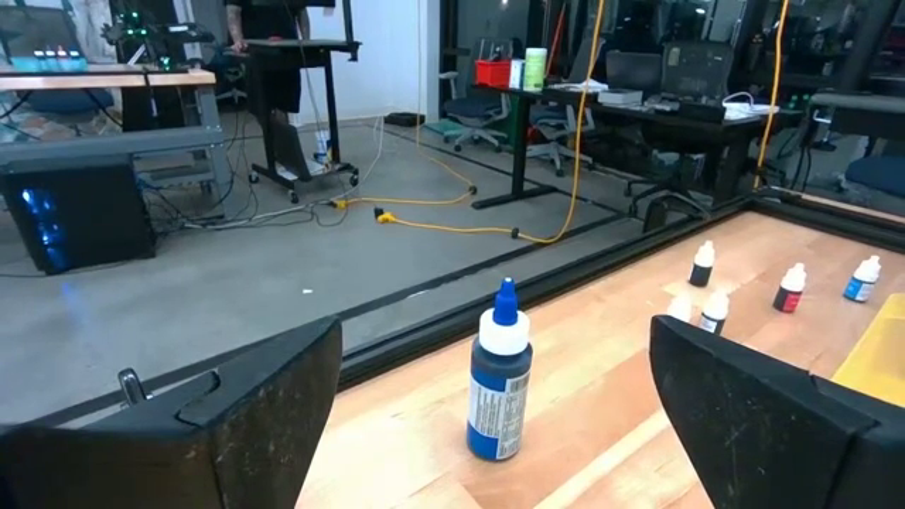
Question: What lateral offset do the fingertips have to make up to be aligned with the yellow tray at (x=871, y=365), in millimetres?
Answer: 269mm right.

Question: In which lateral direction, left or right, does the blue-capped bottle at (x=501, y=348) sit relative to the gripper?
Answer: Right.

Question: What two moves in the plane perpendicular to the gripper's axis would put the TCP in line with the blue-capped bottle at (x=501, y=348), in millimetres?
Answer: 13mm right / 73mm down.

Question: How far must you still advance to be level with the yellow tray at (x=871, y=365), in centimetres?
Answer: 16.7cm.

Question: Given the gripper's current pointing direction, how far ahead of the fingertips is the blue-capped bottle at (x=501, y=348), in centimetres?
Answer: 11.7cm.

